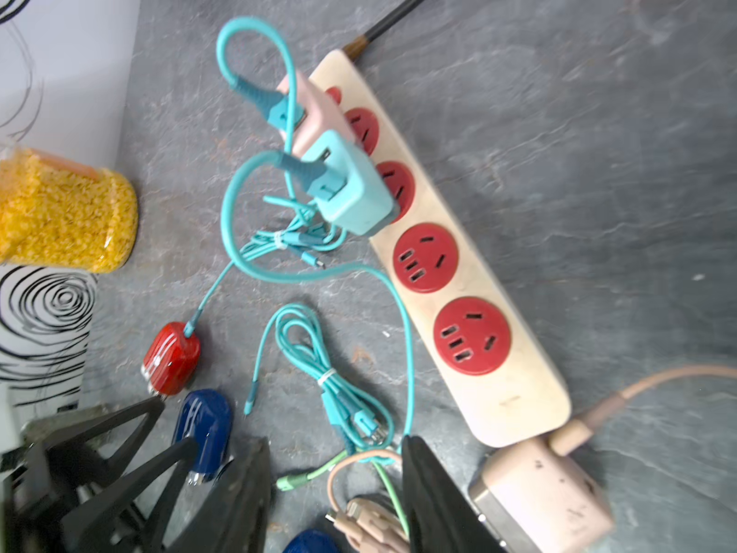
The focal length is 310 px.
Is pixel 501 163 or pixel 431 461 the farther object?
pixel 501 163

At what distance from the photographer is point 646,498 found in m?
0.156

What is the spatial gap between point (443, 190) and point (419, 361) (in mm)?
104

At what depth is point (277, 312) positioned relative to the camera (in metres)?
0.250

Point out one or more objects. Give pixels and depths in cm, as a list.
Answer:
- beige lead (362, 522): 18.8 cm
- green lead (309, 474): 23.4 cm
- strip (519, 398): 15.5 cm

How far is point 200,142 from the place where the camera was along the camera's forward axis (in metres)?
0.335

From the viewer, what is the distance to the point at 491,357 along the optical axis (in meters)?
0.160

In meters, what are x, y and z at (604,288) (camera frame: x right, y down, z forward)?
(0.115, 0.006, 0.167)

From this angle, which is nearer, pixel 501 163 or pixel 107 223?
pixel 501 163

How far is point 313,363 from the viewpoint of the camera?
0.734 ft

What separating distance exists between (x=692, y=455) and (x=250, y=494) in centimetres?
18.5

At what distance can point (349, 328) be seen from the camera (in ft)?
0.761

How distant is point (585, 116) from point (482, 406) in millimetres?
149

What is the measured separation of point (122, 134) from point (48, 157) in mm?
133

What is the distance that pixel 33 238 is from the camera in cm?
30.1

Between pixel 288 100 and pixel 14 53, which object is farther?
pixel 14 53

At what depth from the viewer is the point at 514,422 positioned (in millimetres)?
155

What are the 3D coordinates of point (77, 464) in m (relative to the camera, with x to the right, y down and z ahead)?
(-0.225, 0.136, 0.215)
